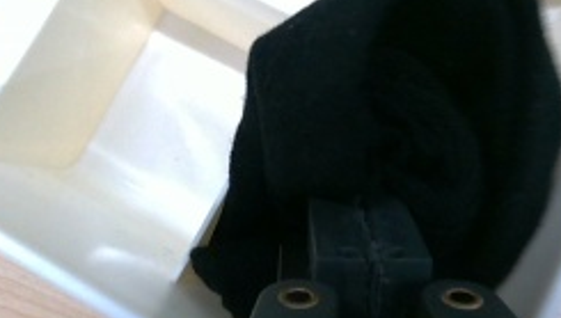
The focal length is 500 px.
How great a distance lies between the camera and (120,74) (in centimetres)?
16.0

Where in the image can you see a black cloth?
(406, 106)

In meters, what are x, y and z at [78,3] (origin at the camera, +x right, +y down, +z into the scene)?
(-0.049, -0.038, 0.126)

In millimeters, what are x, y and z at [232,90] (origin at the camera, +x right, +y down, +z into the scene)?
(-15, -22, 161)

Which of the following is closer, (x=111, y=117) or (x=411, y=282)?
(x=411, y=282)

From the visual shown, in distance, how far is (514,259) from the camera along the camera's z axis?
0.08m

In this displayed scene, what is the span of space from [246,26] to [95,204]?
0.07m

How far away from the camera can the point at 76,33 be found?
130mm

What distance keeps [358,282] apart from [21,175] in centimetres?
9.4

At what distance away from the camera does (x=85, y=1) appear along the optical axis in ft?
0.42

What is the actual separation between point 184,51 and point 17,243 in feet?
0.32

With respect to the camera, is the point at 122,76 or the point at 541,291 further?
the point at 122,76

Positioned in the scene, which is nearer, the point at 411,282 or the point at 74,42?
the point at 411,282

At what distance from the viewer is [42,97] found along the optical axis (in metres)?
0.13

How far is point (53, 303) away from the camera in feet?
0.52

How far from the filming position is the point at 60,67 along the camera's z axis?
13.0cm

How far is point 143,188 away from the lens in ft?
0.52
